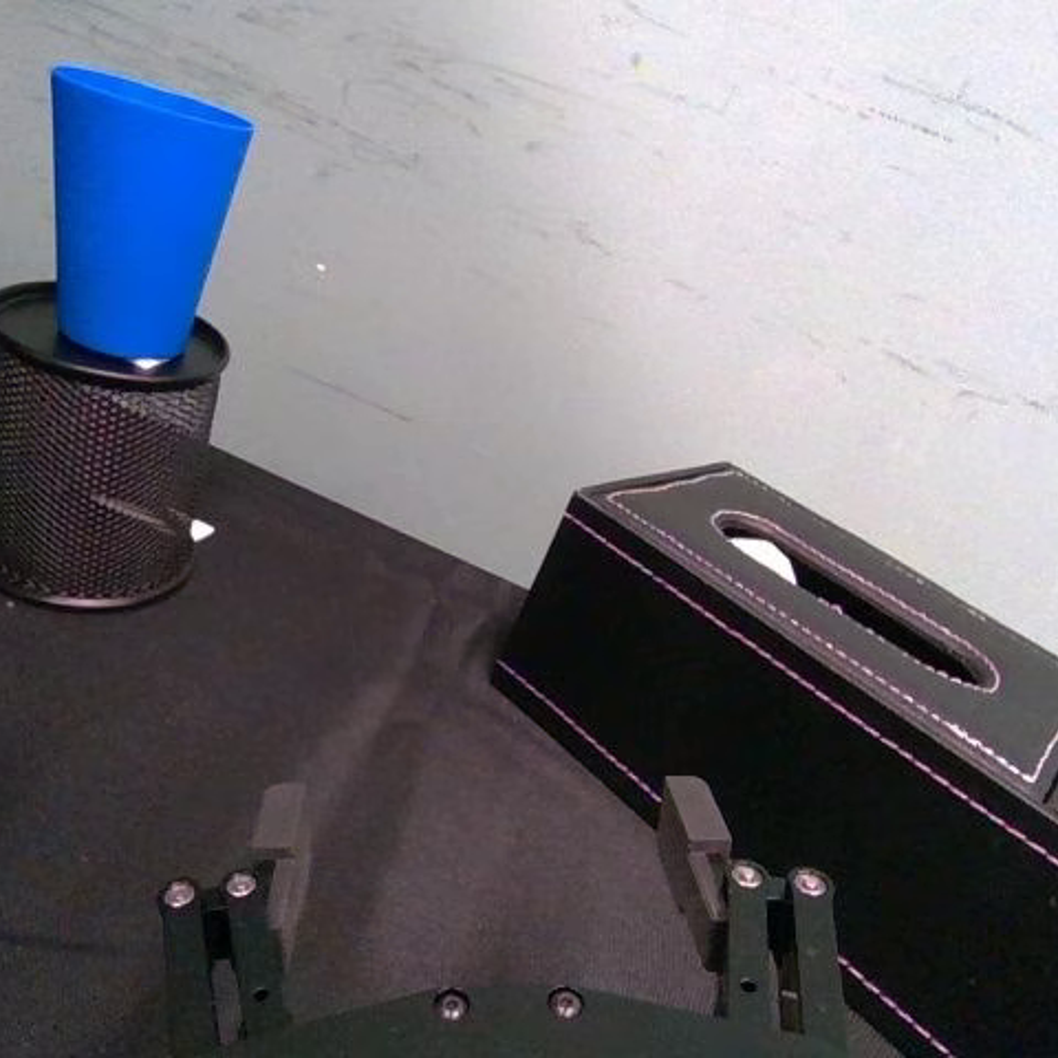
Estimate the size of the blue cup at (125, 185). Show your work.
Actual size: about 9.3 cm
Edge pixels: (77, 343), (156, 88)
Apparent size = sqrt((156 - 77)^2 + (343 - 88)^2) = 267 px
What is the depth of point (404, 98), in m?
0.63
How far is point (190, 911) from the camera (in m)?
0.14
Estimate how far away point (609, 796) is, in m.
0.33
